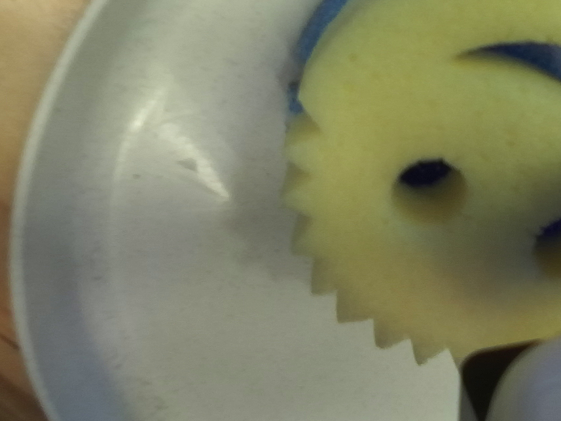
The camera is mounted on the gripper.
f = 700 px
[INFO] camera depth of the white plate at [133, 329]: 7.7 inches
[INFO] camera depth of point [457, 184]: 6.0 inches
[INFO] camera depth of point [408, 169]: 6.2 inches
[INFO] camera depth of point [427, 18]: 5.0 inches
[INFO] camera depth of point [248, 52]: 6.6 inches
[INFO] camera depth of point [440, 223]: 5.9 inches
